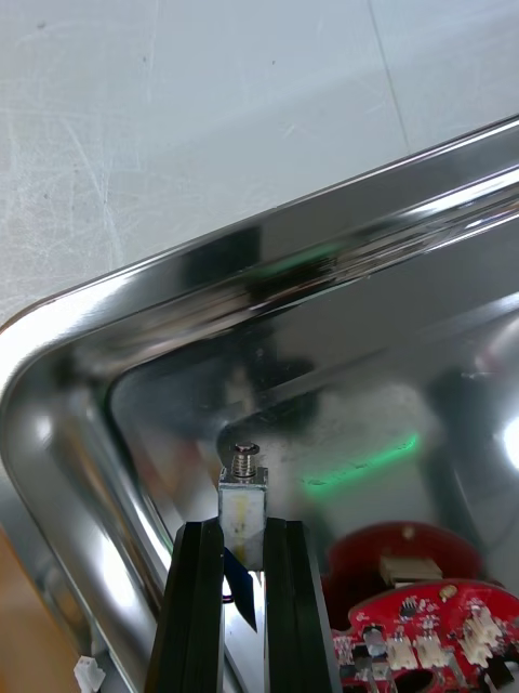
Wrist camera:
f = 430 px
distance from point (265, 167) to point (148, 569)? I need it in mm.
139mm
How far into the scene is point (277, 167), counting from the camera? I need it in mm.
129mm
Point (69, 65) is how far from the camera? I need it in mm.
120mm
